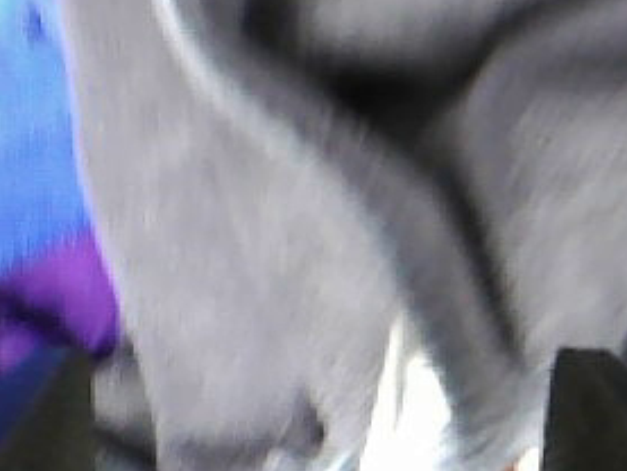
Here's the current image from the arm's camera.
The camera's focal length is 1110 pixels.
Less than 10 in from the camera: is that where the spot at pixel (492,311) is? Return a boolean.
True
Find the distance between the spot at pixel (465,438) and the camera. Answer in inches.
6.7 in.
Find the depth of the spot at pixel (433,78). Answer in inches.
6.4 in.
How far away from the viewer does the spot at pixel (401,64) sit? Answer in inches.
6.3 in.
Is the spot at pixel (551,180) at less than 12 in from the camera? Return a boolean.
True
